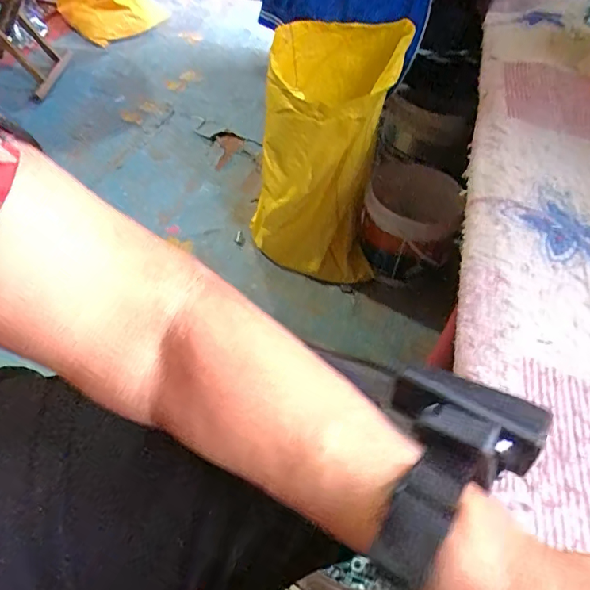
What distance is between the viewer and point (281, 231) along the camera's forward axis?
1.007m

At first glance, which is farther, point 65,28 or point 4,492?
point 65,28

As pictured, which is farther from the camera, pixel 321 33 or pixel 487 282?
pixel 321 33

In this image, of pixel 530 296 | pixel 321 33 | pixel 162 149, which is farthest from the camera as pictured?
pixel 162 149

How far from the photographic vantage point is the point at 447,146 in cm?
100.8

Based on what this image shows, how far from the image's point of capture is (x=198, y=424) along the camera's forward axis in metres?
0.238

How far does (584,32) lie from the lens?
66.3cm

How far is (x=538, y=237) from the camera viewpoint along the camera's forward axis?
1.418 ft

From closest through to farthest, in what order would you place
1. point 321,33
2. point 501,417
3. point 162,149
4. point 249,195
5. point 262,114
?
1. point 501,417
2. point 321,33
3. point 249,195
4. point 162,149
5. point 262,114

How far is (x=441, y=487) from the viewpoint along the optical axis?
0.652ft

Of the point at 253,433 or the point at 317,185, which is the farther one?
the point at 317,185

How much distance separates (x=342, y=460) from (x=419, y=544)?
44 millimetres

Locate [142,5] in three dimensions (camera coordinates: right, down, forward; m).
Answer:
(-0.516, -0.977, 1.649)

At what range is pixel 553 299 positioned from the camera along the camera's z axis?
0.383 m

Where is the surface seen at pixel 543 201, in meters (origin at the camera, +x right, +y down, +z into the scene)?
(0.244, -0.092, 0.479)

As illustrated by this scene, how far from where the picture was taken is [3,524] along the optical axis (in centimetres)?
29.9

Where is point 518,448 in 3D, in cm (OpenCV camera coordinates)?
(9.6, 6.6, 21.0)

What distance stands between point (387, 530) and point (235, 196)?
108.0 cm

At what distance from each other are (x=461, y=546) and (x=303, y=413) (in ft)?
0.268

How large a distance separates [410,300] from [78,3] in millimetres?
1439

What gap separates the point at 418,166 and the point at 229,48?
0.919 m

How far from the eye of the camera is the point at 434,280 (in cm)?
101.5

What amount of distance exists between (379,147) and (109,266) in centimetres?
110.8
